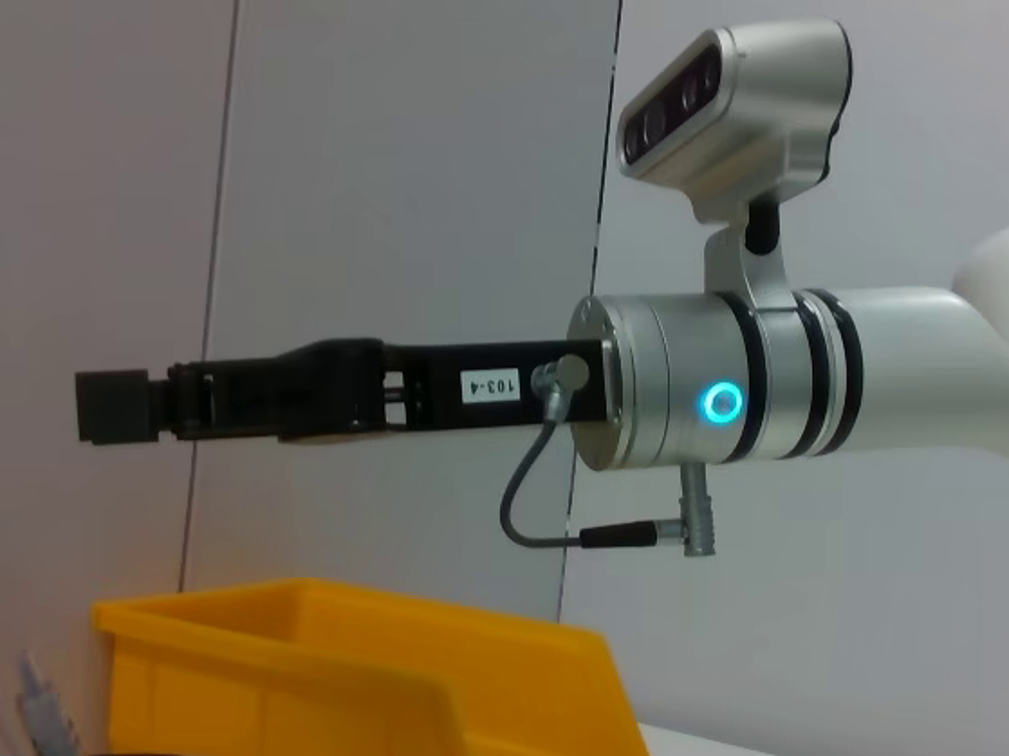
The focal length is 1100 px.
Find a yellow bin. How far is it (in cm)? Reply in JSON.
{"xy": [423, 731], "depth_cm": 40.6}
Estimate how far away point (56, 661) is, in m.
0.469
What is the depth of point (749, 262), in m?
0.370
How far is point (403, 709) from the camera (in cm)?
40.9
